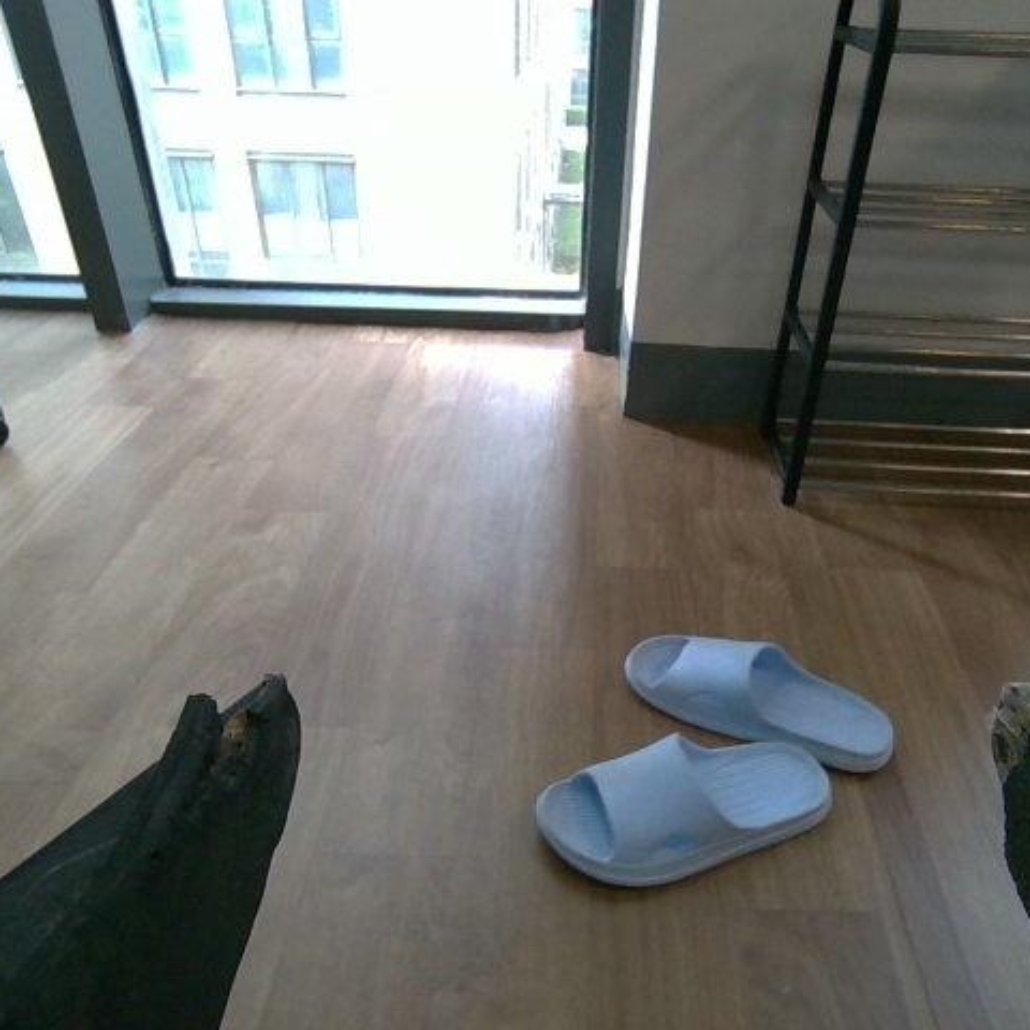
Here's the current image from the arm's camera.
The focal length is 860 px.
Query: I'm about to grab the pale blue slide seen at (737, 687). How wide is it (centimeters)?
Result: 8.7 centimeters
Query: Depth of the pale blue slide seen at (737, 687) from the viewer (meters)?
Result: 0.744 meters
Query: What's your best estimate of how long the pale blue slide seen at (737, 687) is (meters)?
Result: 0.237 meters
